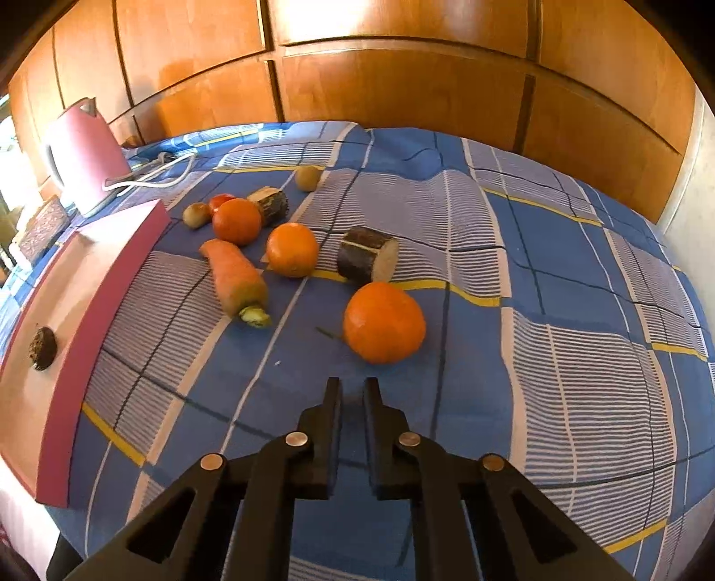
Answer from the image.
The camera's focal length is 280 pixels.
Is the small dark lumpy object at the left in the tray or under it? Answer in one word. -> In
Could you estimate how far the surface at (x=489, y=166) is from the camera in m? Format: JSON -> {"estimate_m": 0.265}
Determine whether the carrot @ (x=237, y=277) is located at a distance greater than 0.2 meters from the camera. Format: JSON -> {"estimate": false}
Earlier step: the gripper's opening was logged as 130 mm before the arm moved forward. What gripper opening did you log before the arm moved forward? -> The logged gripper opening was 130 mm.
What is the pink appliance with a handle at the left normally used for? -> It looks like an electric kettle, which is normally used for boiling water.
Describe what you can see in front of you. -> A dark two-fingered gripper reaches over a bed-like surface covered in blue plaid cloth, with a carrot, several round orange items, short dark cylinders and a pink-edged tray on it, and wooden panels behind.
